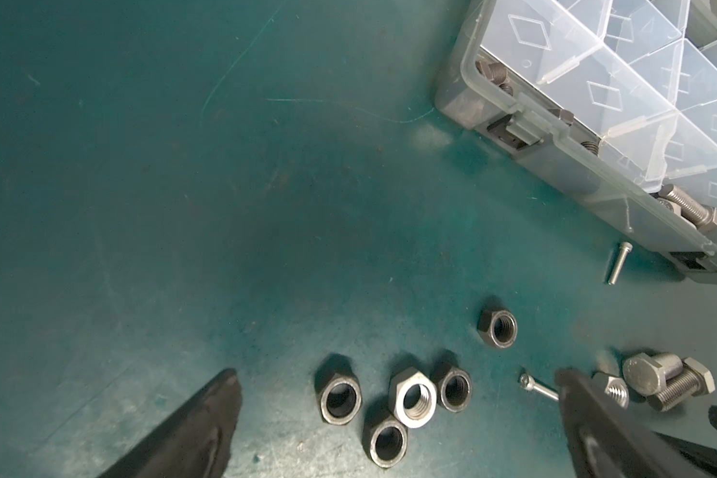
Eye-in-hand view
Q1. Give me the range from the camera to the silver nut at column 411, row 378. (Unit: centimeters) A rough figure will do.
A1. 17 cm

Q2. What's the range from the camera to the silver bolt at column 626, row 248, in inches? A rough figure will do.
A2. 10 in

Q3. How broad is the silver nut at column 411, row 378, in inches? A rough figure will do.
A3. 1 in

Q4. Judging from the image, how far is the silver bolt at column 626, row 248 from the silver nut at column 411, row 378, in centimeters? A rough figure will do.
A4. 21 cm

